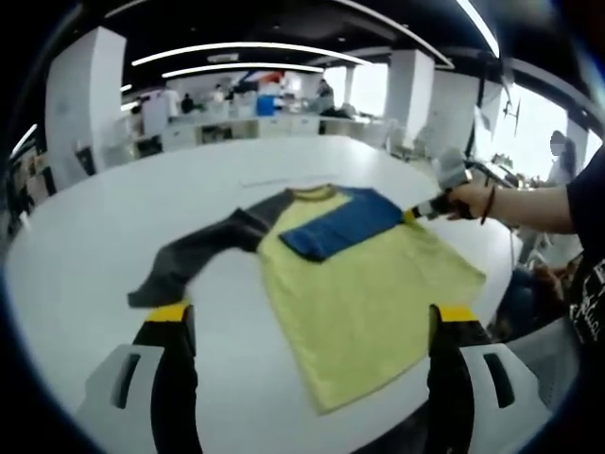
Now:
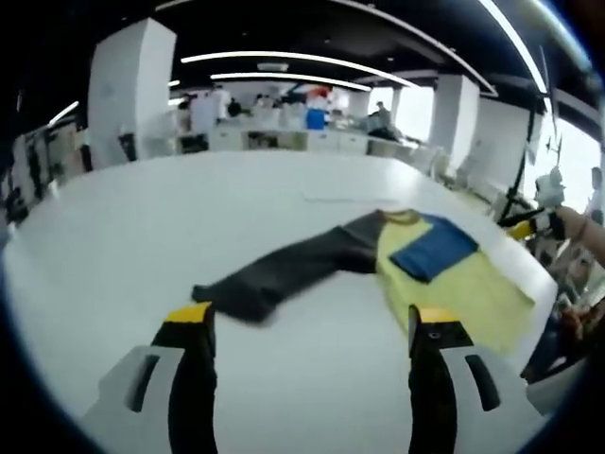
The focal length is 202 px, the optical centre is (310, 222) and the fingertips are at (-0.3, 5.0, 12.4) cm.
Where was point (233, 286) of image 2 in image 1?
[154, 282]
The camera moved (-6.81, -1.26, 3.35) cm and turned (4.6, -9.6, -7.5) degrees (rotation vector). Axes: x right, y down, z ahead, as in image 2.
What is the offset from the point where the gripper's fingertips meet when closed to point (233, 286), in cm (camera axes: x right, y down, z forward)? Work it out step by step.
In image 1: (154, 282)
Lens distortion: too large to triangulate
Depth by eye ≈ 24.1 cm
Right of the camera ≈ -10.1 cm
Down from the camera ≈ 8.3 cm
From the fingertips = (right, down, depth) - fingertips = (-10.1, 8.3, 24.1) - (-0.3, 5.0, 12.4) = (-9.8, 3.3, 11.7) cm
Is that point where the fingertips would close? no
